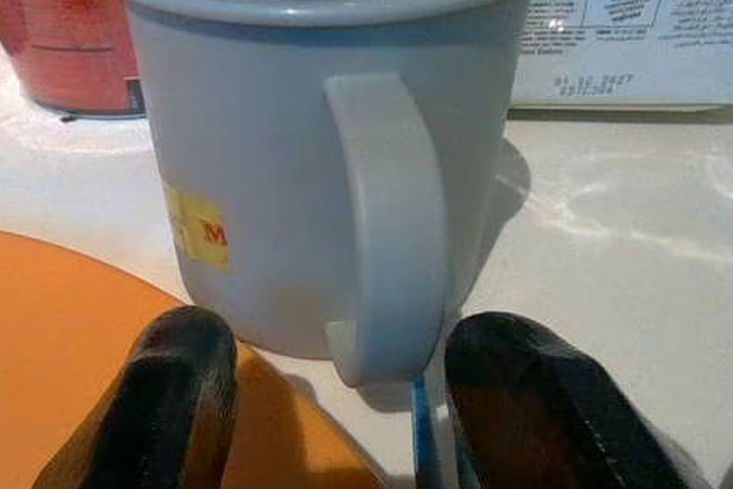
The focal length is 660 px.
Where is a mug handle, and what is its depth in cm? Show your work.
Position in the image: (384, 340)
Endpoints: (385, 73), (387, 379)
Size in the image = √((387 - 385)² + (379 - 73)²) = 306 px
True size ≈ 4.7 cm
Distance from the camera = focal length · true size / size in the image = 660 · 4.7 / 306 = 10.1 cm
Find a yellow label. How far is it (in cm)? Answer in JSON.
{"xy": [197, 218], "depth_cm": 13.3}
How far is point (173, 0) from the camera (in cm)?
10.3
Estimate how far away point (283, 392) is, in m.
0.121
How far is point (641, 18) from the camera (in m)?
0.195
